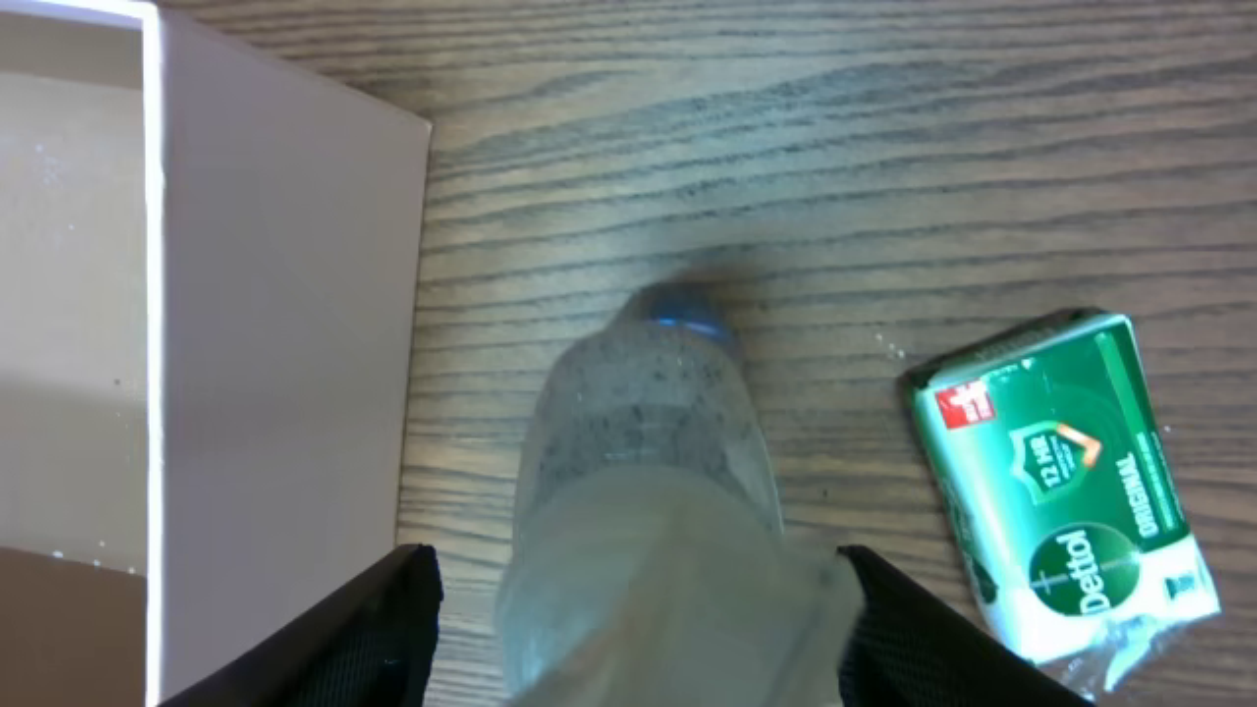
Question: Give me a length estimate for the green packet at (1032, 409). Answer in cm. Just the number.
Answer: 8.8

